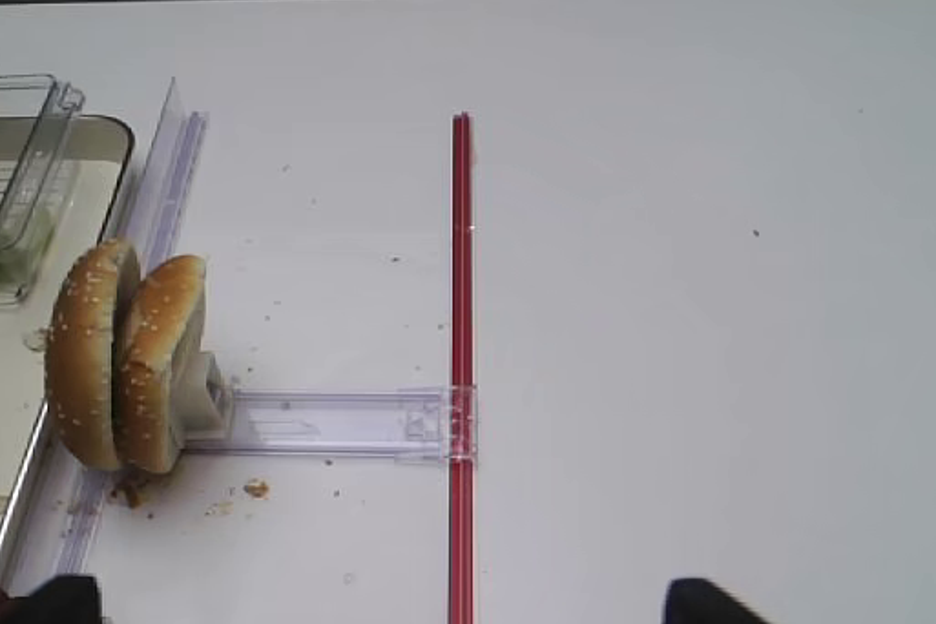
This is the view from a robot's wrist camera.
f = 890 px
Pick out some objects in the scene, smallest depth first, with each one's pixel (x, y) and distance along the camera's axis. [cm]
- sesame burger bun: [97, 289]; 33.0 cm
- sesame burger bun: [161, 332]; 33.7 cm
- clear plastic rail: [418, 424]; 41.0 cm

